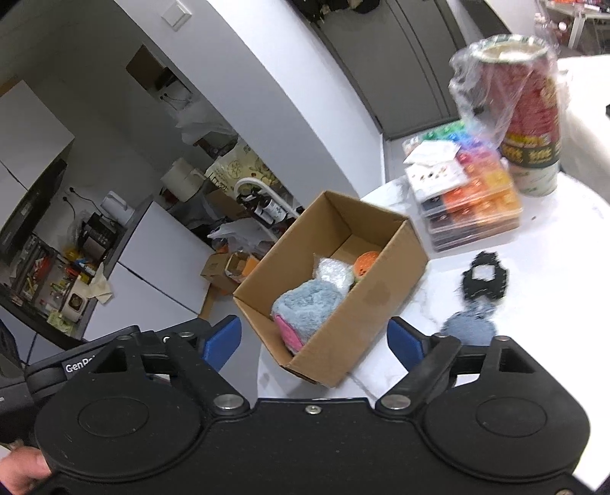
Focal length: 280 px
Looking at this photo, what's the depth of the surface at (520, 166), in cm? A rough figure will do. Leave out the unit. 29
Which of the surface at (329, 305) or the surface at (388, 82) is the shorter distance from the camera? surface at (329, 305)
Which one is closer to the lens, the surface at (297, 261) or the surface at (304, 347), in this image? surface at (304, 347)
Does the surface at (461, 198) fall at a range of less than 20 cm from the camera? No.
